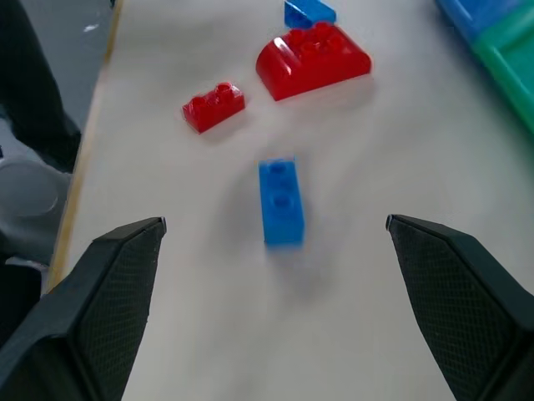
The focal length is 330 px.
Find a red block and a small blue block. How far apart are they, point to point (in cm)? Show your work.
Red block: at (301, 62), depth: about 19.5 cm
Small blue block: at (282, 213), depth: about 14.3 cm
Difference across the image: about 8.8 cm
Depth difference = 19.5 - 14.3 = 5.2 cm
Distance = sqrt(difference across the image^2 + depth difference^2) = sqrt(8.8^2 + 5.2^2) = 10.2 cm
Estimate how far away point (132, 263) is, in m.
0.08
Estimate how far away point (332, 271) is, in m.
0.15
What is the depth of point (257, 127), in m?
0.20
